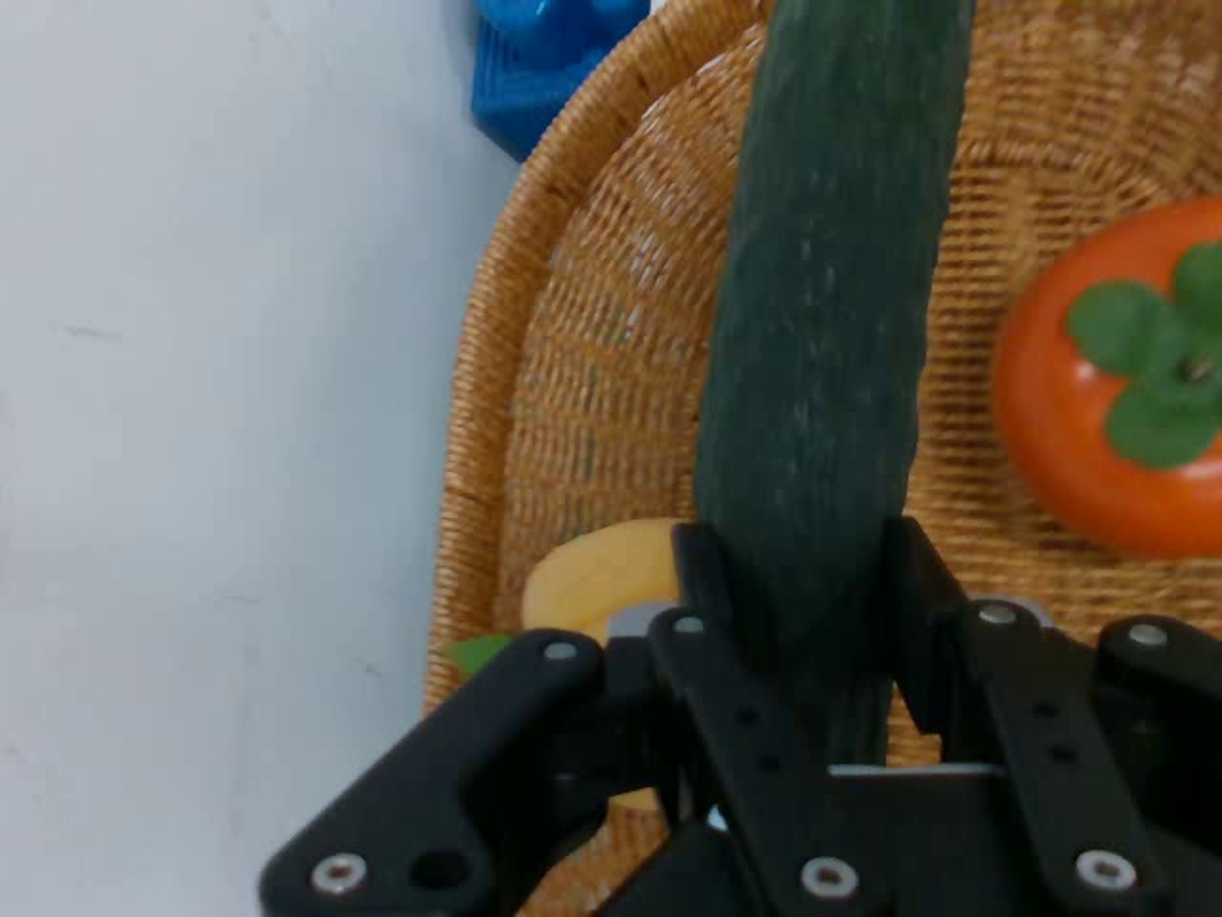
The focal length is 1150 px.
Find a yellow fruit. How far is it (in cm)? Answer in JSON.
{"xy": [602, 579], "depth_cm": 29.3}
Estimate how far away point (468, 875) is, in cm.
10.4
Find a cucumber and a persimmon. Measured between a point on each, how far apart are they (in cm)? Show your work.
Cucumber: at (831, 325), depth: about 18.0 cm
Persimmon: at (1117, 402), depth: about 25.2 cm
Offset across the image: about 7.6 cm
Depth offset = 25.2 - 18.0 = 7.2 cm
Total distance = sqrt(offset across the image^2 + depth offset^2) = sqrt(7.6^2 + 7.2^2) = 10.5 cm
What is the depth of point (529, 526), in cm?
34.7
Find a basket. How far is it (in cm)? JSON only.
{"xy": [573, 383], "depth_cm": 34.7}
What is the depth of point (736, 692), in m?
0.125
